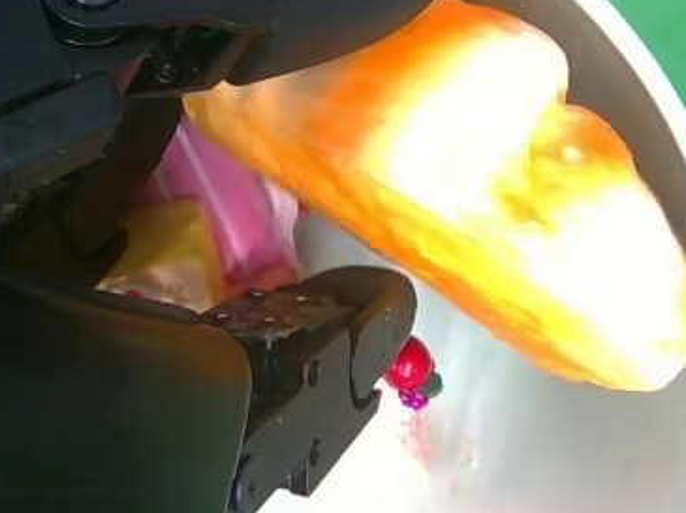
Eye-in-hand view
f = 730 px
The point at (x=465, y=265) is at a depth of 107 mm.
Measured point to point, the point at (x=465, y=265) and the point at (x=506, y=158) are 16 mm apart.
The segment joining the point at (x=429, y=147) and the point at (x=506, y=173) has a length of 11 mm.
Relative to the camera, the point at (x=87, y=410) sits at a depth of 62 mm.
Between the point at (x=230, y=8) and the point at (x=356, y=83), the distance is 33 mm.
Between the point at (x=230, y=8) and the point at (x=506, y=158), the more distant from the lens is the point at (x=506, y=158).
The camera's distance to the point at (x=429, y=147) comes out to 101 mm.
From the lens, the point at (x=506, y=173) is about 103 mm away.
